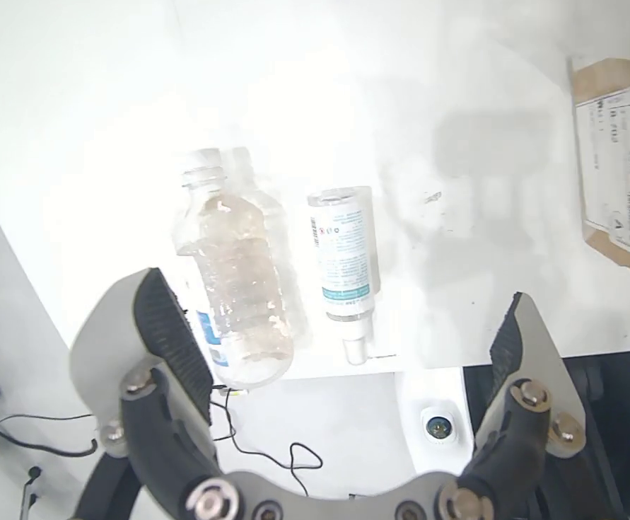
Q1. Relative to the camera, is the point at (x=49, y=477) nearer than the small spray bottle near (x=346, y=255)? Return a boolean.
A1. False

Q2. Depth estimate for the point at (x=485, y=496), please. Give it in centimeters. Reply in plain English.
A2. The camera is separated from the point at (x=485, y=496) by 5.7 centimeters.

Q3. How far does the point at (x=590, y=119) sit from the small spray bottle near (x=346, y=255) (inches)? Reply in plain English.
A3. The Euclidean distance from the small spray bottle near (x=346, y=255) to the point at (x=590, y=119) measures 6.6 inches.

